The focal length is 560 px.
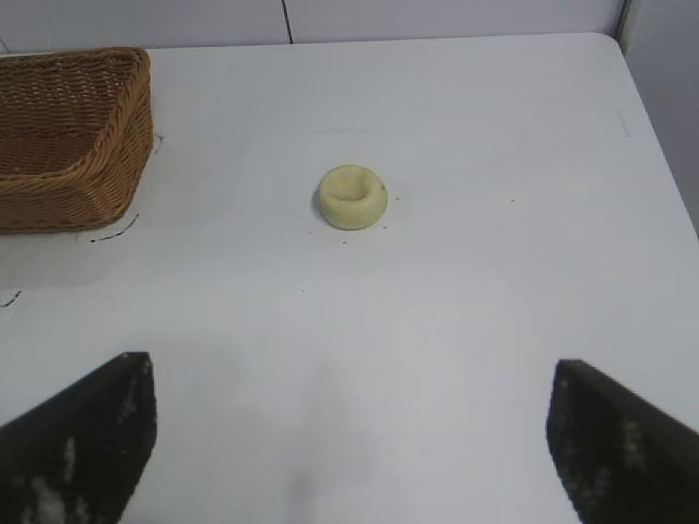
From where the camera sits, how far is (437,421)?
36.6 centimetres

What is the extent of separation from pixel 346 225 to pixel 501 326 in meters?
0.15

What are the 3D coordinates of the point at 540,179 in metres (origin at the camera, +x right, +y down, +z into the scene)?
(0.170, -0.064, 0.510)

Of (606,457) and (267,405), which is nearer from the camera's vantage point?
(606,457)

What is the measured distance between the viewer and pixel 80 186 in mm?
441

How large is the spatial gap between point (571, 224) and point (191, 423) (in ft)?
1.10

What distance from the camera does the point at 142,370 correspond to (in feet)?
0.37

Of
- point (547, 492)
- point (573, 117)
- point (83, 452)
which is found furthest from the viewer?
point (573, 117)

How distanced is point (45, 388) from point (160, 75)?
1.344 feet

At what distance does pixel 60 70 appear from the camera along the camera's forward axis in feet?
1.79

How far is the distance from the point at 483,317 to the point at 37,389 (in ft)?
1.07

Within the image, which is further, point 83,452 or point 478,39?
point 478,39

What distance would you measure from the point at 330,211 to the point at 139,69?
22.2cm

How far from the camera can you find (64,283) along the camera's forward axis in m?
0.47

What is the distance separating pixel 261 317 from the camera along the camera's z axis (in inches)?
17.00

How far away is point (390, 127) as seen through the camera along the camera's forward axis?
0.58 metres

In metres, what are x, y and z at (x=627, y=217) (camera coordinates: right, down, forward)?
(0.229, -0.027, 0.471)

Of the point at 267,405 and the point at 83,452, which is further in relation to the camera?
the point at 267,405

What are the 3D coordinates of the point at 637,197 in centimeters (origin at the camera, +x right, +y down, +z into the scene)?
(24.5, -4.6, 48.7)

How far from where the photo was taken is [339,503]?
1.106 feet

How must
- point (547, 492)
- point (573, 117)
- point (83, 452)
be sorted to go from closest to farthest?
point (83, 452) < point (547, 492) < point (573, 117)

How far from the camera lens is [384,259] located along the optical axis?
46.2 centimetres

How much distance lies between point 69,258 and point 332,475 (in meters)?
0.30
